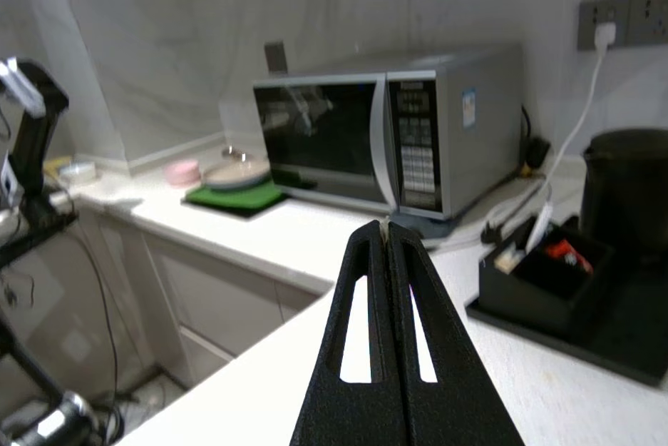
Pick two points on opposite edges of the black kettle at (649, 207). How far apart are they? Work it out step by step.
True span ~ 17.8 cm
Edge pixels: (647, 260), (654, 128)
Span in the image = sqrt((654 - 647)**2 + (260 - 128)**2) = 132 px
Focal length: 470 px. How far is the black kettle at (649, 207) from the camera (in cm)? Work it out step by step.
Depth = focal length * true span / span in the image = 470 * 17.8 / 132 = 63.4 cm
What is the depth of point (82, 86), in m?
1.50
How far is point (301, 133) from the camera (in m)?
0.98
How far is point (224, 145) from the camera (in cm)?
174.9
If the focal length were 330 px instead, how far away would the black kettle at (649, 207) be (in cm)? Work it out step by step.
Depth = focal length * true span / span in the image = 330 * 17.8 / 132 = 44.5 cm
